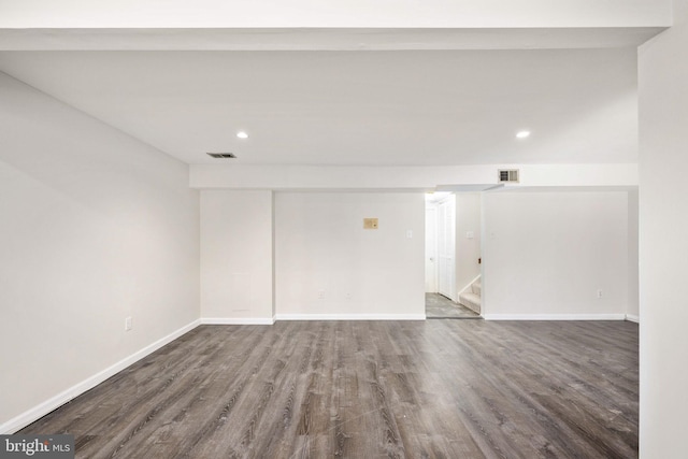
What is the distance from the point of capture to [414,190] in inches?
183

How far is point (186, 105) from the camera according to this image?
237cm

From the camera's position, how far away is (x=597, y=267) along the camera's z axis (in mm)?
4852

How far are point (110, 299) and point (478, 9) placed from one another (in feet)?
11.9

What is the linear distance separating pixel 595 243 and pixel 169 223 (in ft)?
21.4

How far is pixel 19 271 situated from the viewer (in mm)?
2033

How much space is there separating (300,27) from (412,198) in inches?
153

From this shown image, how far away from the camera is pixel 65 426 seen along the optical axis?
208cm

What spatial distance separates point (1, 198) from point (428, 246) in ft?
24.7

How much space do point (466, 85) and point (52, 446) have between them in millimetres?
3621

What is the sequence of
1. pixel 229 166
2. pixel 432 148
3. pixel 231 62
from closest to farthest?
pixel 231 62
pixel 432 148
pixel 229 166

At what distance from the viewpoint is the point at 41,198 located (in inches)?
86.4

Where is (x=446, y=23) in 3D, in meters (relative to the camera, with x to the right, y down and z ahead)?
(0.44, -0.88, 1.24)

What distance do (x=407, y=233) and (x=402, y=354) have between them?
6.75 feet

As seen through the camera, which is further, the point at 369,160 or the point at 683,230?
the point at 369,160

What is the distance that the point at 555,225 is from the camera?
16.0ft

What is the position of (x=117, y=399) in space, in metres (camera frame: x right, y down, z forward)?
(-1.88, 1.41, 2.44)

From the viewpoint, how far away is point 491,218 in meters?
4.95

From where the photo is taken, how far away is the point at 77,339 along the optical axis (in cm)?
247

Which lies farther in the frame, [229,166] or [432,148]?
[229,166]

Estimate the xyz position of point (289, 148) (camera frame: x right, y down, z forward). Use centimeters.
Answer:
(-66, -97, 354)

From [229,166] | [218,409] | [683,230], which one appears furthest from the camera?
[229,166]
